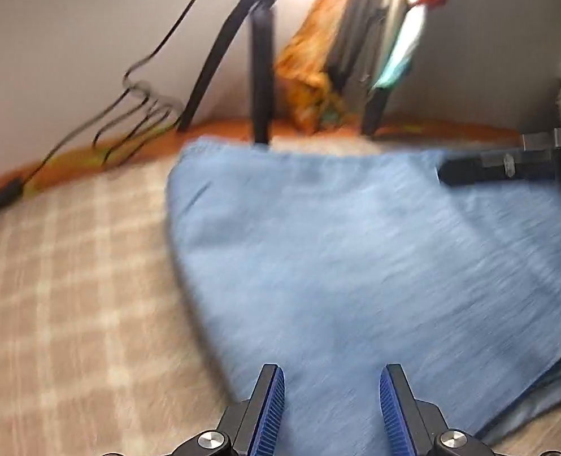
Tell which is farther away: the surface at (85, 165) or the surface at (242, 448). The surface at (85, 165)
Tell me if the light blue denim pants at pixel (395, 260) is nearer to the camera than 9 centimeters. Nope
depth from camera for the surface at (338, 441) 10.3 centimeters
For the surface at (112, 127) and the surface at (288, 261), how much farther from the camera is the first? 14.4 centimeters
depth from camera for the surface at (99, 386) 14.5 centimeters
